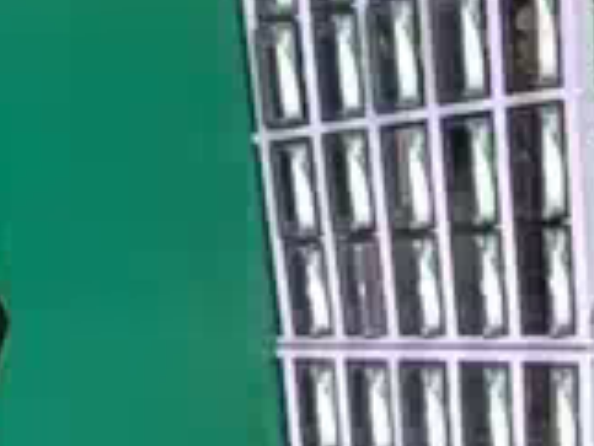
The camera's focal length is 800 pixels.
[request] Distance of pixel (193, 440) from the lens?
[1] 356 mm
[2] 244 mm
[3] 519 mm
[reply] [3] 519 mm
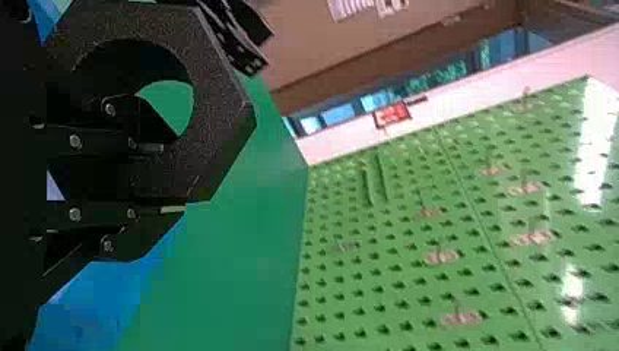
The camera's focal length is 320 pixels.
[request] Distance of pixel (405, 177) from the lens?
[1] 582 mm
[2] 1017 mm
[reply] [2] 1017 mm
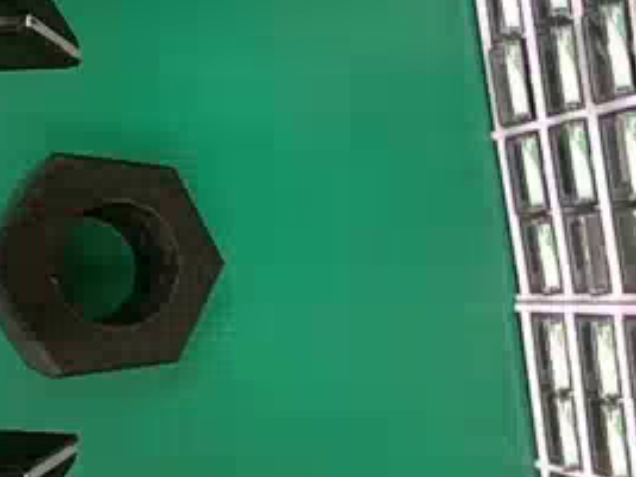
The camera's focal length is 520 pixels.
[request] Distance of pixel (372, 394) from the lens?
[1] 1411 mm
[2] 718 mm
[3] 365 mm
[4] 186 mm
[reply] [3] 365 mm
